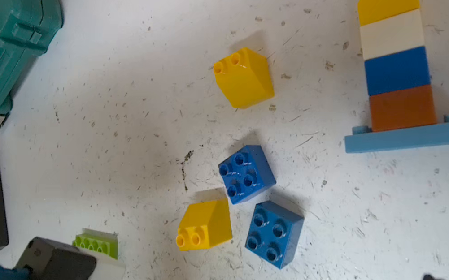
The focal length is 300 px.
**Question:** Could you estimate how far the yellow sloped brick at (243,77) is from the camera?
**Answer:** 8.7 inches

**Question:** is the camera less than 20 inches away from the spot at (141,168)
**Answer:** yes

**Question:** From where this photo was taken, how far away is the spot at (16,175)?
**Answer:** 19.2 inches

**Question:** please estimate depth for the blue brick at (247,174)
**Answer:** 8.6 inches

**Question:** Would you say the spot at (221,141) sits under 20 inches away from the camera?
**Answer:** yes

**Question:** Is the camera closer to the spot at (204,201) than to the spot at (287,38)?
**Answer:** no

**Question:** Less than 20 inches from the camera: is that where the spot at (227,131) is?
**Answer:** yes

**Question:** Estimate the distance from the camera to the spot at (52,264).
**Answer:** 7.9 inches

